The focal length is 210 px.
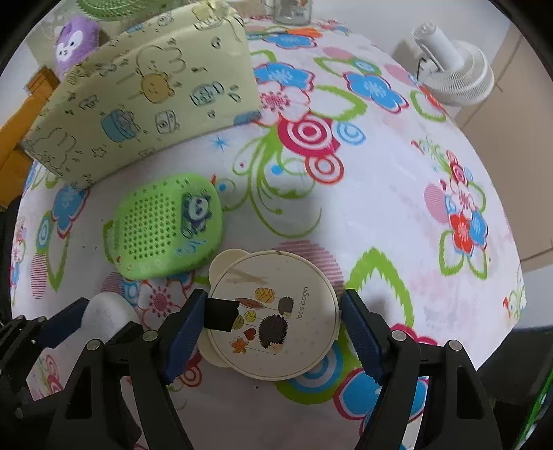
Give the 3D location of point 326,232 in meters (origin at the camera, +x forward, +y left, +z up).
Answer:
(0.137, -0.034, 0.003)

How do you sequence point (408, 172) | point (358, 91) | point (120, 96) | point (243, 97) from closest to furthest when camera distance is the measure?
point (120, 96)
point (243, 97)
point (408, 172)
point (358, 91)

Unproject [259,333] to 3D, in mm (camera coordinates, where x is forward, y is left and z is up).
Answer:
(106, 8, -51)

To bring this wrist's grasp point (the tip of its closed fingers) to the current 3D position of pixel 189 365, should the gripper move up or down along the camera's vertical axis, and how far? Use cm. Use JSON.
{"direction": "down", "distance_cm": 4.6}

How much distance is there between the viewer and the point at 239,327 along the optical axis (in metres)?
0.106

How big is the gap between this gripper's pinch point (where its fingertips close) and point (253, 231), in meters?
0.044

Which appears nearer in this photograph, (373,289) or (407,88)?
(373,289)

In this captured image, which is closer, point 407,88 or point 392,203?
point 392,203

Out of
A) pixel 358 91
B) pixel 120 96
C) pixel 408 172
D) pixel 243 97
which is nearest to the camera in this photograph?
pixel 120 96

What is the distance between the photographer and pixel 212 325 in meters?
0.105

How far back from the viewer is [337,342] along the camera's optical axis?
11.6cm

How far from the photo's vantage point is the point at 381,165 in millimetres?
153

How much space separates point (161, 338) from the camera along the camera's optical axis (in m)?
0.070

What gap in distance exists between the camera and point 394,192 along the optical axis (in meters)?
0.146

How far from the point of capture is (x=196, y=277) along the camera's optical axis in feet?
0.423

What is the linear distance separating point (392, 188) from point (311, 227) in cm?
7.6

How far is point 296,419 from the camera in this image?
101mm

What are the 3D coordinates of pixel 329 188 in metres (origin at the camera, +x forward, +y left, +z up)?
(0.147, -0.039, 0.035)

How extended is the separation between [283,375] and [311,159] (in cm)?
14.8

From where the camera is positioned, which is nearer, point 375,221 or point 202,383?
point 202,383

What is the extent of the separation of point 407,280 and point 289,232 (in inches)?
3.57

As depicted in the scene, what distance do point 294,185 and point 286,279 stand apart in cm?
6.8

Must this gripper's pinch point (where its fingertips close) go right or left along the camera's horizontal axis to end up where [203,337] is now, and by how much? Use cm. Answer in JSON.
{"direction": "left", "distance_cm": 4.2}

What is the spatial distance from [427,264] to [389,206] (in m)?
0.054

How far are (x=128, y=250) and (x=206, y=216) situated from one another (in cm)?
6.4

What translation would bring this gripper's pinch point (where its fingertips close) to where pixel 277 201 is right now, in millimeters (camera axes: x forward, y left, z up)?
(15, -1, 61)

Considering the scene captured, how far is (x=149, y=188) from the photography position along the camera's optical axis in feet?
0.459
